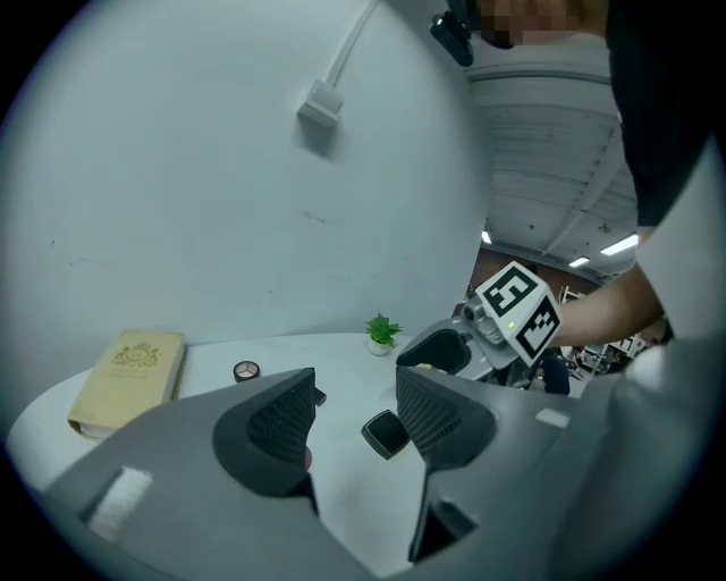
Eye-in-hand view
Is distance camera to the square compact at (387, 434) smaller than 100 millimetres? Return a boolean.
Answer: false
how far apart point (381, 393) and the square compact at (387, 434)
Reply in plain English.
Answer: The distance separating point (381, 393) and the square compact at (387, 434) is roughly 107 millimetres.
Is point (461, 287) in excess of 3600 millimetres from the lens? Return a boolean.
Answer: false
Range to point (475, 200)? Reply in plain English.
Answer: The distance from the camera to point (475, 200) is 1179 millimetres.
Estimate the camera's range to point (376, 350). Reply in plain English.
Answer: The distance between the lens and point (376, 350) is 436 millimetres.
